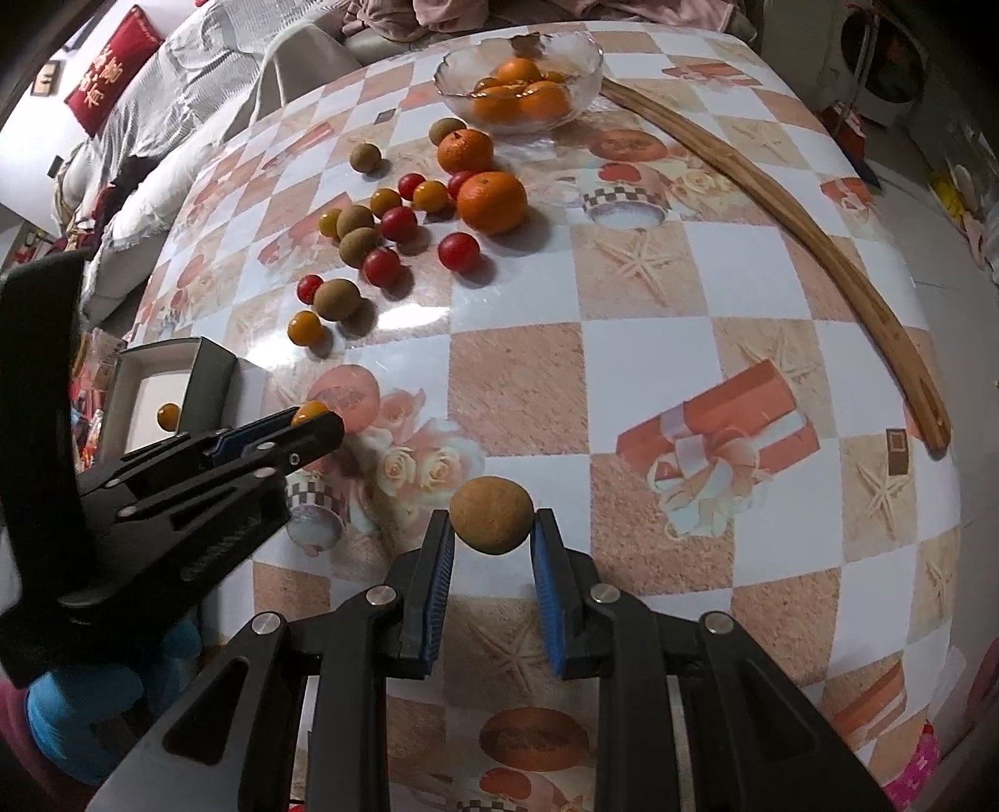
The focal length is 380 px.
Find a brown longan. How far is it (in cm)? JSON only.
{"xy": [492, 513], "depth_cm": 10.5}
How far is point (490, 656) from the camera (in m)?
0.15
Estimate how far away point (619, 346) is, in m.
0.17
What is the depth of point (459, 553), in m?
0.17
